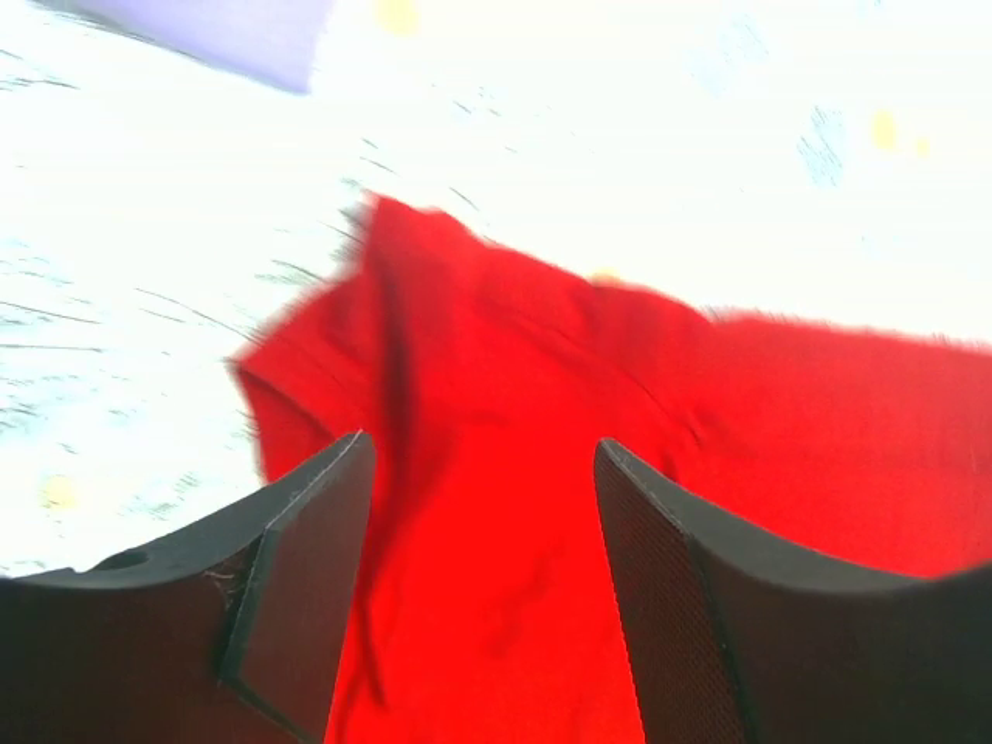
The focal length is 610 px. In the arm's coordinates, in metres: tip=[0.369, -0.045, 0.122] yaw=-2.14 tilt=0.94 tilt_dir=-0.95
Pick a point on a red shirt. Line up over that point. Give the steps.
Red shirt: at (487, 365)
Where the gripper would land: (366, 417)
Error right in the picture ≈ 0.051 m
Error up in the picture ≈ 0.021 m
Picture right, in the arm's axes = (cos(yaw), sin(yaw)) = (cos(-2.14), sin(-2.14)) = (-0.539, -0.842)
Picture up, in the arm's axes = (-sin(yaw), cos(yaw)) = (0.842, -0.539)
Move = error right × picture right + error up × picture up = 0.051 × (-0.539, -0.842) + 0.021 × (0.842, -0.539) = (-0.010, -0.054) m
New position = tip + move = (0.369, -0.045) + (-0.010, -0.054) = (0.359, -0.099) m
Length of the move = √((-0.010)² + (-0.054)²) = 0.055 m
Already lined up (within 0.02 m)? 0.055 ≥ 0.02, so no
